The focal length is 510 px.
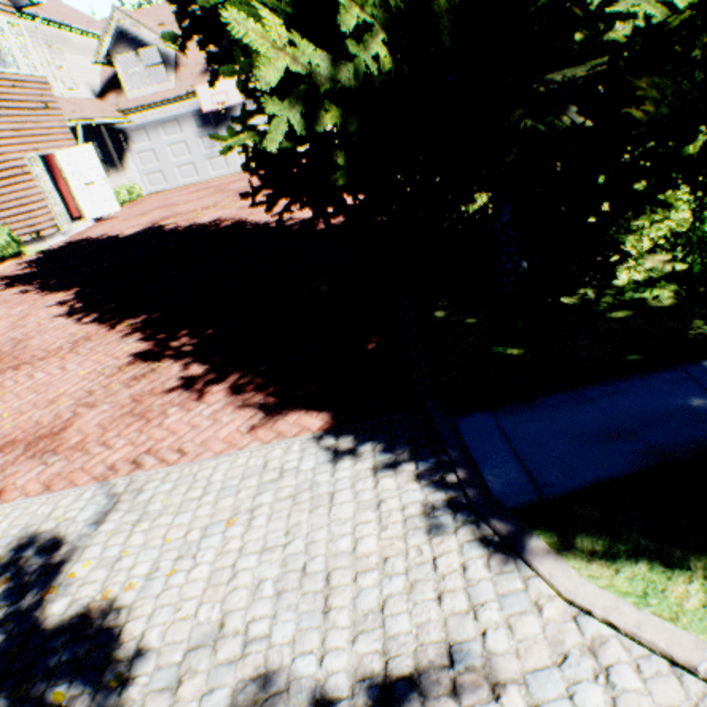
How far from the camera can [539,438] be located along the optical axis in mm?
4029

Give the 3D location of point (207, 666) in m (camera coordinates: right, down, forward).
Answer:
(-0.85, 1.86, 3.10)

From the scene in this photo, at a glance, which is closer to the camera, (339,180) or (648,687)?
(648,687)

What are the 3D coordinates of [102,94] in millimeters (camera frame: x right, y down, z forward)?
(-10955, -11429, 23416)

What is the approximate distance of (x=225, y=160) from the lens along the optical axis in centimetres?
2379

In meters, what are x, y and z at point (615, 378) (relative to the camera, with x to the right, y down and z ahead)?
(2.40, 0.23, 4.47)

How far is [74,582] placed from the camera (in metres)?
4.08

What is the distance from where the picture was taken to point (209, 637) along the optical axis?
327cm

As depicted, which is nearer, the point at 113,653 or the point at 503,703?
the point at 503,703

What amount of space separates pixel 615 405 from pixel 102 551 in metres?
4.41

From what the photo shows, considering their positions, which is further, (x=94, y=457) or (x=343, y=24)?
(x=94, y=457)

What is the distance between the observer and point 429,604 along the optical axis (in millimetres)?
3034

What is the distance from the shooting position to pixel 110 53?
22.2 meters

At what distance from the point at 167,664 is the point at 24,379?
20.8ft

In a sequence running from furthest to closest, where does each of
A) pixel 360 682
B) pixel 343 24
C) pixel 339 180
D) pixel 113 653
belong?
pixel 339 180 > pixel 113 653 > pixel 343 24 > pixel 360 682

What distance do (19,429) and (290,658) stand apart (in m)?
5.46

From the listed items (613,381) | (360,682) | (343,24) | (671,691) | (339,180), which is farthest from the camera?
(613,381)

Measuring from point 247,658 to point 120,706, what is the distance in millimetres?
745

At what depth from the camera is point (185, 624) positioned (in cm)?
340

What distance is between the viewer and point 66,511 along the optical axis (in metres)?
5.06

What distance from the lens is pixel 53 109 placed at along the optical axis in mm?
17641

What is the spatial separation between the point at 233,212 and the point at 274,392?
9451mm

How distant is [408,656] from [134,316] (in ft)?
25.9
